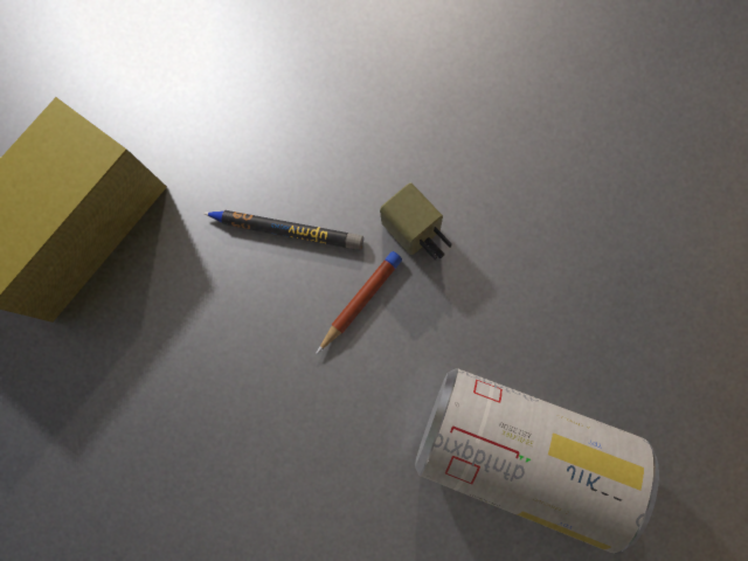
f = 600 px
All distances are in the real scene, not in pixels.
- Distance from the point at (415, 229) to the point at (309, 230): 3 inches
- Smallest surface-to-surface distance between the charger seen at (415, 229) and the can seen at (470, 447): 3 inches
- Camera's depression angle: 77 deg
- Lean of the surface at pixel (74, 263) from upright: 0 deg
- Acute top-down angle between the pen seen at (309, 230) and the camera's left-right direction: 12 deg
